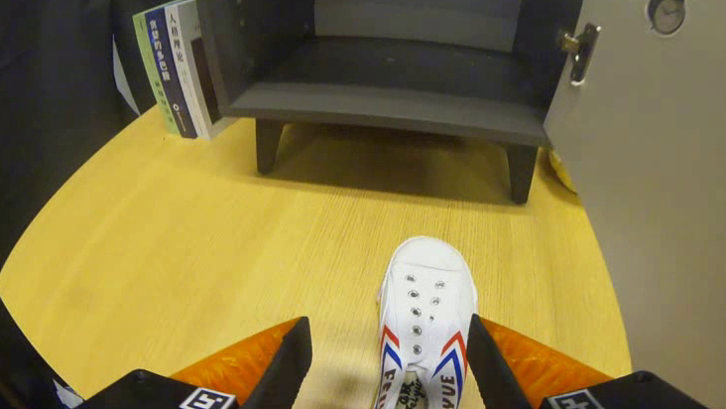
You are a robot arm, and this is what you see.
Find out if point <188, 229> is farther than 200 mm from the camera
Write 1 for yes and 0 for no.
1
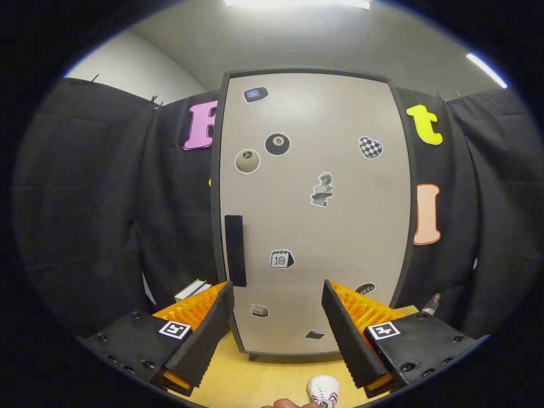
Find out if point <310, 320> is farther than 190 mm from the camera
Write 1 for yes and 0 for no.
1
